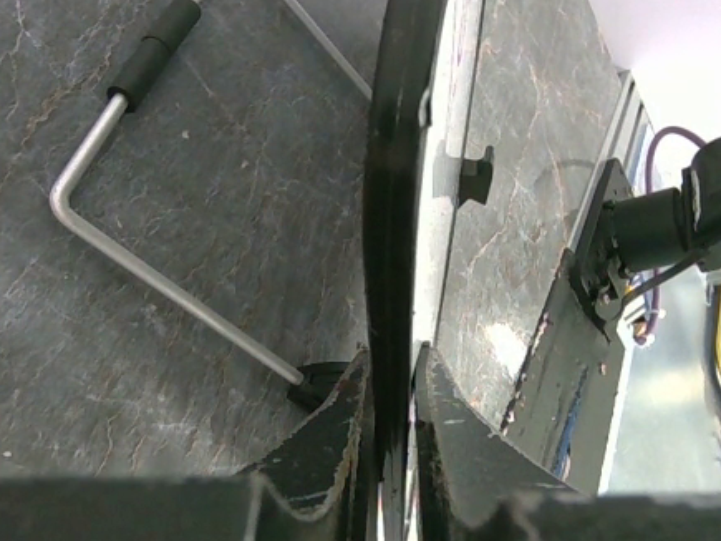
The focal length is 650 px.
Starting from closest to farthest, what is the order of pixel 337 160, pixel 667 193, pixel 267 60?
pixel 267 60 → pixel 337 160 → pixel 667 193

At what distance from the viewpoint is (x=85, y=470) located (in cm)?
18.0

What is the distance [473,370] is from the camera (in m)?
0.346

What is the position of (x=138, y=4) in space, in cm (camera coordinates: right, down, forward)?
(-7.5, -9.1, 22.7)

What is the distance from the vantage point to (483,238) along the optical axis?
1.265ft

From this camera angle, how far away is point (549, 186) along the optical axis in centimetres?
48.5

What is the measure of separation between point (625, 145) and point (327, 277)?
20.17 inches

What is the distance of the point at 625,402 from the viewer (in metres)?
0.507

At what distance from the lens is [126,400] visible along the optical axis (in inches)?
7.61

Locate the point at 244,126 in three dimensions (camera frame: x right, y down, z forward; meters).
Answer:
(-0.044, -0.055, 0.253)

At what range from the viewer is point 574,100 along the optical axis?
0.575m

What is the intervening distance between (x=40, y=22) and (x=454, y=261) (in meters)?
0.223

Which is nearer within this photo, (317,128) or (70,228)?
(70,228)

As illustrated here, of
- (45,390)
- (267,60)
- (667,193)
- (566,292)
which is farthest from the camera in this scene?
(667,193)

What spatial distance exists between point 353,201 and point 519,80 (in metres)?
0.249

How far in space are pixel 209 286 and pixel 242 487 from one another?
0.193 metres

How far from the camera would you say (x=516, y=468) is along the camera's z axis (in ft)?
0.292

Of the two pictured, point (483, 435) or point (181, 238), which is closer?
point (483, 435)

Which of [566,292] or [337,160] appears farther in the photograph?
[566,292]

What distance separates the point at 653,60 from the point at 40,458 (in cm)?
74.1

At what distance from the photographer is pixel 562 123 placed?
1.766 ft

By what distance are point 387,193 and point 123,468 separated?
144mm

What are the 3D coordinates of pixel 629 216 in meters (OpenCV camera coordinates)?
(0.217, -0.043, 0.510)
